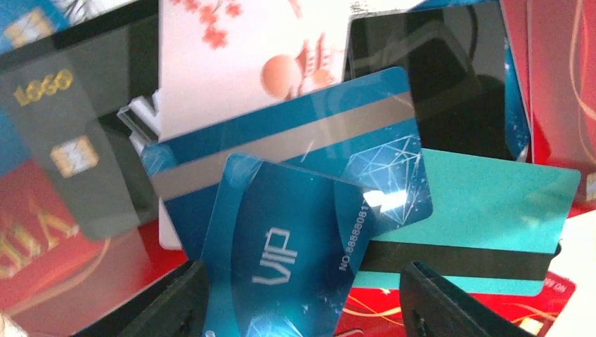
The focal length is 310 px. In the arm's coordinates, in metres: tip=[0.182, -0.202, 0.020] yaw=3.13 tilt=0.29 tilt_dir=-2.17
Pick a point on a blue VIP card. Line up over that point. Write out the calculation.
Blue VIP card: at (294, 217)
Spot straight below the gripper: (300, 262)
Gap right in the image: about -0.002 m
Gap up in the image: about 0.016 m
Image right, in the arm's axes = (cos(yaw), sin(yaw)) = (cos(3.13), sin(3.13)) = (-1.000, 0.012)
Image up, in the arm's axes = (-sin(yaw), cos(yaw)) = (-0.012, -1.000)
Move = gap right * image right + gap up * image up = -0.002 * (-1.000, 0.012) + 0.016 * (-0.012, -1.000) = (0.002, -0.016) m
Goal = tip + move = (0.182, -0.202) + (0.002, -0.016) = (0.184, -0.218) m
Length of the move = sqrt(0.002^2 + (-0.016)^2) = 0.016 m
Lined up before the move (within 0.02 m)? 0.016 < 0.02, so yes
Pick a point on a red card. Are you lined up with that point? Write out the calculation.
Red card: at (371, 316)
Spot straight below the gripper: (300, 262)
Gap right in the image: about 0.028 m
Gap up in the image: about -0.029 m
Image right, in the arm's axes = (cos(yaw), sin(yaw)) = (cos(3.13), sin(3.13)) = (-1.000, 0.012)
Image up, in the arm's axes = (-sin(yaw), cos(yaw)) = (-0.012, -1.000)
Move = gap right * image right + gap up * image up = 0.028 * (-1.000, 0.012) + (-0.029) * (-0.012, -1.000) = (-0.028, 0.029) m
Goal = tip + move = (0.182, -0.202) + (-0.028, 0.029) = (0.154, -0.173) m
Length of the move = sqrt((-0.028)^2 + 0.029^2) = 0.040 m
Lined up (within 0.02 m)? 0.040 >= 0.02, so no
